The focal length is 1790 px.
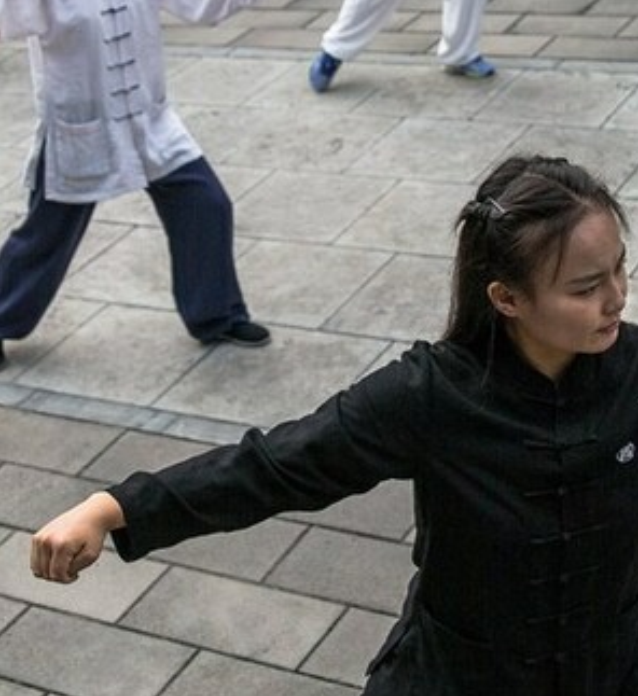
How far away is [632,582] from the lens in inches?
113

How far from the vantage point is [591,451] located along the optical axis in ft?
8.78

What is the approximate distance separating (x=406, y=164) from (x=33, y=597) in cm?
286

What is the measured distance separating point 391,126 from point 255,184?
2.28 ft

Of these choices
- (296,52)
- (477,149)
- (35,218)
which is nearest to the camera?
(35,218)

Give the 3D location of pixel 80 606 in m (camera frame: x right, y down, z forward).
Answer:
(-0.60, 0.65, 4.55)

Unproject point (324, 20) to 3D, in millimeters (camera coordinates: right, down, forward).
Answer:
(26, -1612, 8792)

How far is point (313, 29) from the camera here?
8.68 metres

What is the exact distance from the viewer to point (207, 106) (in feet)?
25.6

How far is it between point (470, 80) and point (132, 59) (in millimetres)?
2530

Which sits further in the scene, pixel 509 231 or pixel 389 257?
pixel 389 257

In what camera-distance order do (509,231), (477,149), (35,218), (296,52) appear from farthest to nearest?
(296,52) → (477,149) → (35,218) → (509,231)

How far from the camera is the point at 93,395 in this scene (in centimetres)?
557

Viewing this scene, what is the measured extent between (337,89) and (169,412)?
9.09ft

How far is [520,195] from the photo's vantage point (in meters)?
2.59

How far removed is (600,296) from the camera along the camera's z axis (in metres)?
2.58

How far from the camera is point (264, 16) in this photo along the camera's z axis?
9.02 metres

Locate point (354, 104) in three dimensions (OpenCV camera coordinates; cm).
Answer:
(15, -103, 758)

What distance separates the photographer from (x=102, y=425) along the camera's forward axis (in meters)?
5.39

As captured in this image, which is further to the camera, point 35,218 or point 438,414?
point 35,218

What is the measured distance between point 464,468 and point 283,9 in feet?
21.7

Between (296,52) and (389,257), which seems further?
(296,52)

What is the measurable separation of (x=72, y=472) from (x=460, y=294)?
267 centimetres
